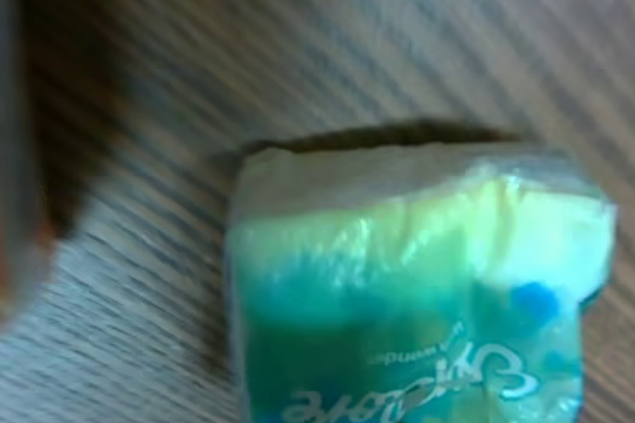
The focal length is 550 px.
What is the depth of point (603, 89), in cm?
8.9
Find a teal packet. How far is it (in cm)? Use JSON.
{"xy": [417, 255], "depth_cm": 7.7}
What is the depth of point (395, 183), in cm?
7.7
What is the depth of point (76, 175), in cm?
8.6
